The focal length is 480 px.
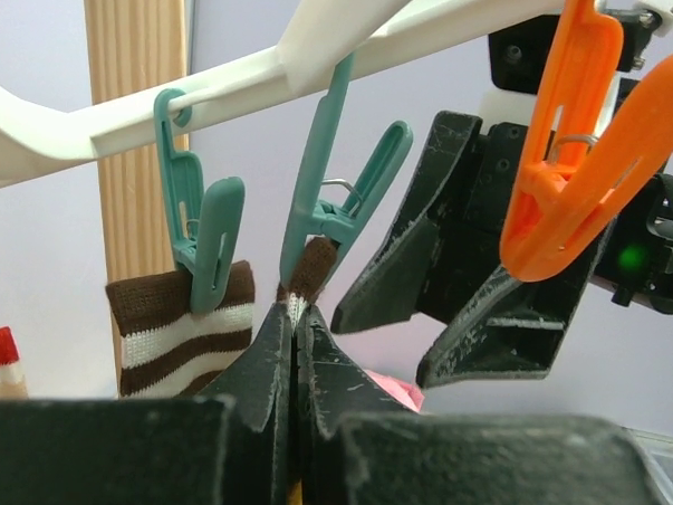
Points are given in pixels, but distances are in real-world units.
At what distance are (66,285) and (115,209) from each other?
0.393 m

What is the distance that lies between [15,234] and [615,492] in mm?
580

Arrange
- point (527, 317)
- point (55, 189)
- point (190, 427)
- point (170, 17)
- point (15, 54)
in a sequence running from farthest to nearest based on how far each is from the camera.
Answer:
point (55, 189)
point (15, 54)
point (170, 17)
point (527, 317)
point (190, 427)

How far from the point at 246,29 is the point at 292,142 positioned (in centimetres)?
19.1

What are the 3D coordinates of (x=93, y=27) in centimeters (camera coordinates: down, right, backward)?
(-11.4, -12.3, -23.2)

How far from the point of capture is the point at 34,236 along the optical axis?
512 millimetres

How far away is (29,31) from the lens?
0.462m

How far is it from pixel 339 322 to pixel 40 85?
1.571 ft

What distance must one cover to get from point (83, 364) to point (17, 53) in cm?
40.7

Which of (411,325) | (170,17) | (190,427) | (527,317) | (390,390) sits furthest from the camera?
(411,325)

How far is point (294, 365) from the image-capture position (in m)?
0.096

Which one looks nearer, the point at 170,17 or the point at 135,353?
the point at 135,353

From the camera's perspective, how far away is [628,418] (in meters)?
0.850

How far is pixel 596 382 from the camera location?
33.11 inches

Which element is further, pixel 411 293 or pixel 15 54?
pixel 15 54

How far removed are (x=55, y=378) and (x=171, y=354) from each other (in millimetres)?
532

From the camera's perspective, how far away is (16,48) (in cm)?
44.8

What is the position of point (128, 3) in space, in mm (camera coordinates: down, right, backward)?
(-121, -101, -225)

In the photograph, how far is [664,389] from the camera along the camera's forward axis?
82.9cm

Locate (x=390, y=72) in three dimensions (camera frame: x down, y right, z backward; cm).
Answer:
(-27.8, 8.1, -75.2)

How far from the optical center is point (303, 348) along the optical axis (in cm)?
10.4

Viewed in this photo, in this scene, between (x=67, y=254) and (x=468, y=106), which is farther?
(x=468, y=106)

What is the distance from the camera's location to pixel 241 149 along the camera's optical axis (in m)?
0.808
